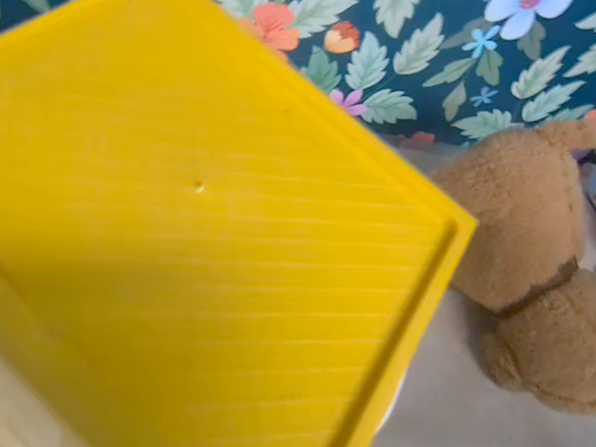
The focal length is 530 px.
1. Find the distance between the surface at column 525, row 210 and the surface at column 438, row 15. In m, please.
roughly 0.210 m
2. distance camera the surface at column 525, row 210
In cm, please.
roughly 47.2 cm
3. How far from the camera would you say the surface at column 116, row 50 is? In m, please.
roughly 0.225 m
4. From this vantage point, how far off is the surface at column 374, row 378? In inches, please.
roughly 7.8 in
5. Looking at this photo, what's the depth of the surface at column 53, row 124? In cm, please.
roughly 19.3 cm
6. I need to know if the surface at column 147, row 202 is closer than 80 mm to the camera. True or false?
false
